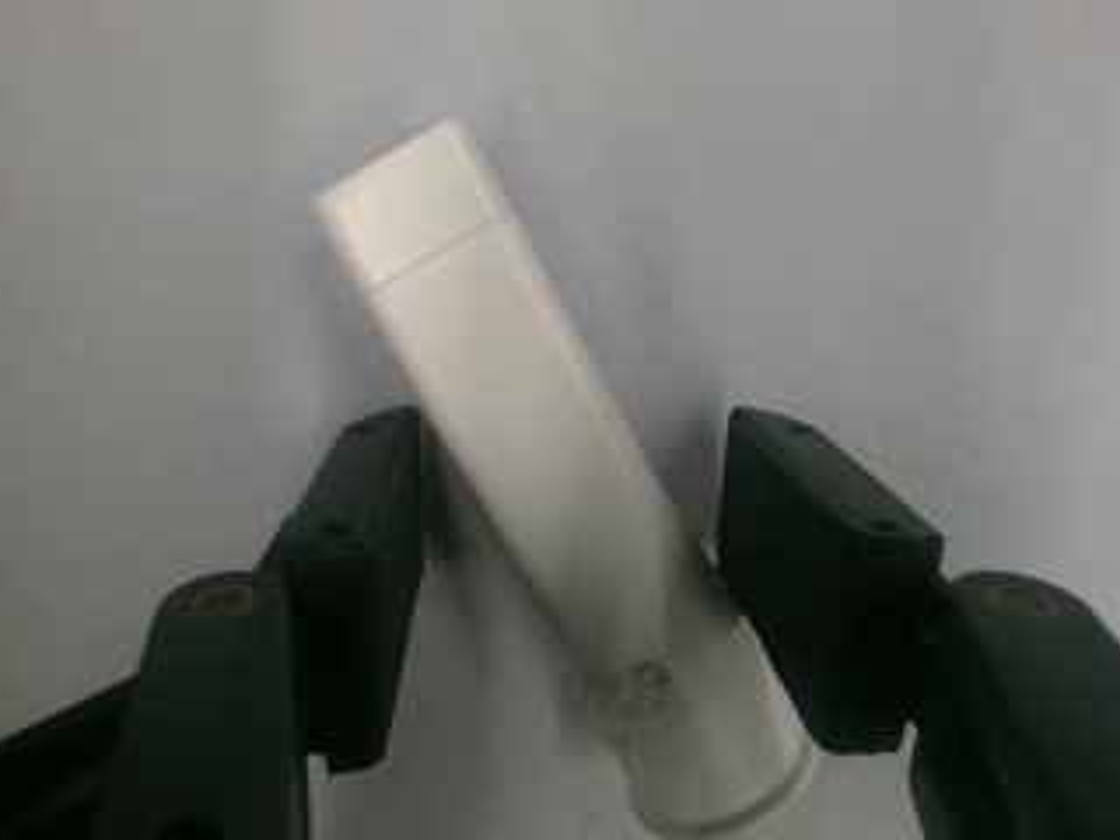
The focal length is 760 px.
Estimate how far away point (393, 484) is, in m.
0.08
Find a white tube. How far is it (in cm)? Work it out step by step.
Position in the image: (537, 491)
Opposite edges: (496, 528), (638, 452)
Apparent size = sqrt((638 - 496)^2 + (528 - 452)^2) = 161 px
Physical size: about 1.8 cm
Depth = focal length * physical size / apparent size = 760 * 1.8 / 161 = 8.5 cm
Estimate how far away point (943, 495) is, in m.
0.11
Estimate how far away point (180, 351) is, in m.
0.10
